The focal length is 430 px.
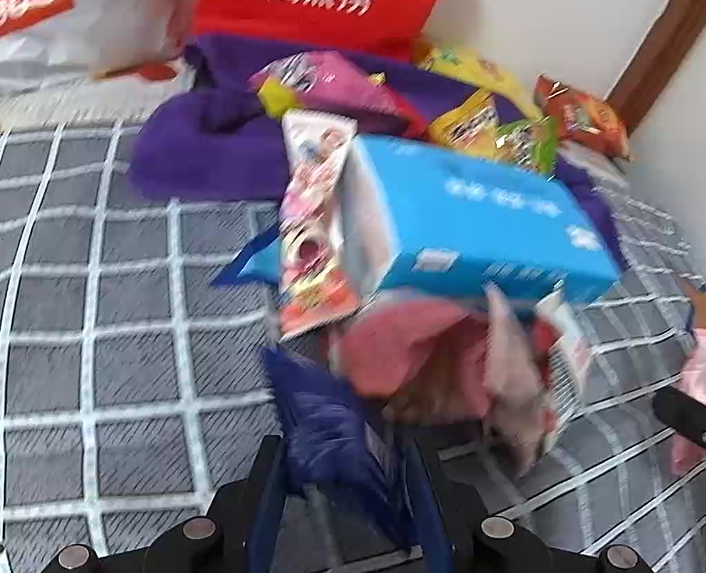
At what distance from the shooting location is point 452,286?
0.623 feet

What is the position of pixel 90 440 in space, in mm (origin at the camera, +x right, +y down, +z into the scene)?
(-100, 55, 131)

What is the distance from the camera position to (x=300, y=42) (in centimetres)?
35.5

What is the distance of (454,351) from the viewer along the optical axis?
151 mm

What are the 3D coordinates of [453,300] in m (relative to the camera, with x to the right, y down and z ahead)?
(0.047, 0.006, 0.197)

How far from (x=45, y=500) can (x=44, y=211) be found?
156 millimetres

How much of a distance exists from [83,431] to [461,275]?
0.564 ft

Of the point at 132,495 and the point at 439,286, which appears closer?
the point at 132,495

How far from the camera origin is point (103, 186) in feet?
0.694

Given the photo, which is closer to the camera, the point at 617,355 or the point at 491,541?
the point at 491,541

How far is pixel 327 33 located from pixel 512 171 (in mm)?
250

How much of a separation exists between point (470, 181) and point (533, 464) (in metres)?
0.144

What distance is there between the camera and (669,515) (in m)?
0.186

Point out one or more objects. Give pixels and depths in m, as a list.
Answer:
- dark blue snack packet (334, 434): 0.112 m
- grey checked bedspread (9, 303): 0.151 m

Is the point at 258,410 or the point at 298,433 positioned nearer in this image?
the point at 298,433

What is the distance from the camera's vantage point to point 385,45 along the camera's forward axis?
38.5 cm

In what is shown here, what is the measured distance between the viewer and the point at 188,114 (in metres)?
0.220

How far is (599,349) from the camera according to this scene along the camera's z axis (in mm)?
255
